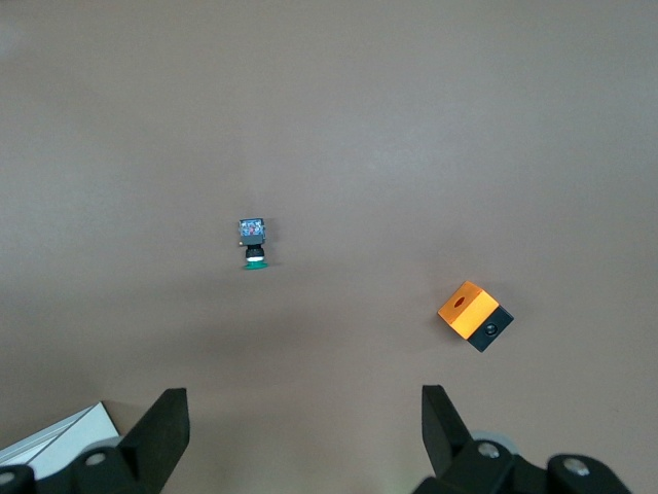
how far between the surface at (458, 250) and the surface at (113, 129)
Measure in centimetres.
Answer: The distance is about 58.1 centimetres.
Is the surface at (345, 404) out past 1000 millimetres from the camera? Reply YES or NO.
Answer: NO
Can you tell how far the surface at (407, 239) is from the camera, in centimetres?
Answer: Roughly 64.1 centimetres.
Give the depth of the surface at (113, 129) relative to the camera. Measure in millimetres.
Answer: It's roughly 623 millimetres from the lens.
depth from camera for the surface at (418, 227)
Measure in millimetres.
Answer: Around 638 millimetres.
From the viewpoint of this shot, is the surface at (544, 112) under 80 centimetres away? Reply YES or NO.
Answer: YES
